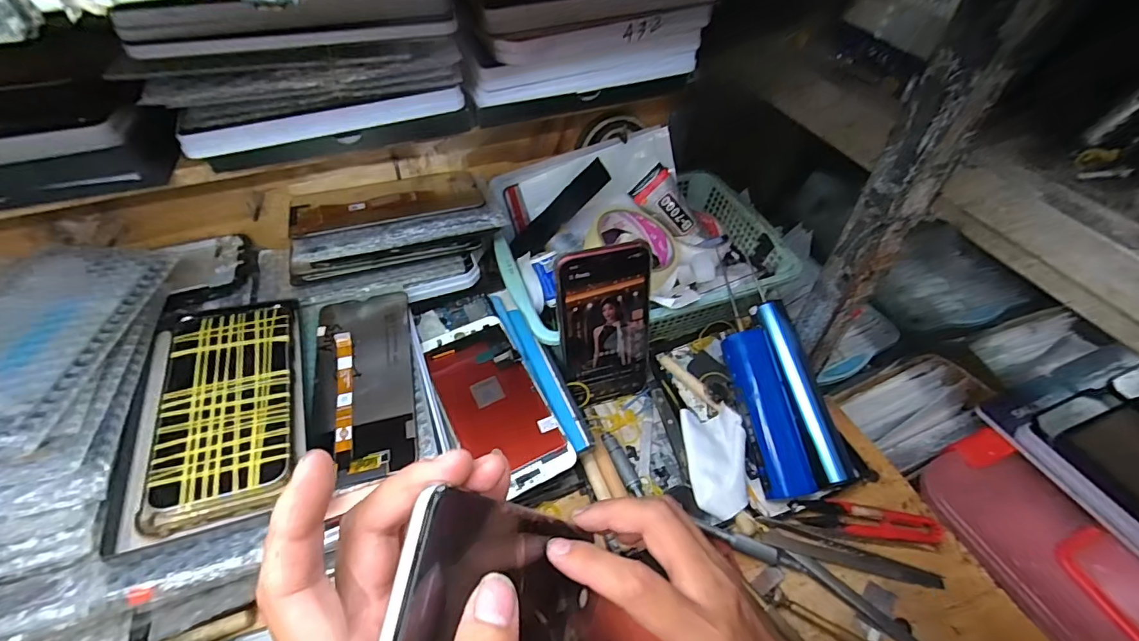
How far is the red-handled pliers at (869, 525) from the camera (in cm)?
36.9
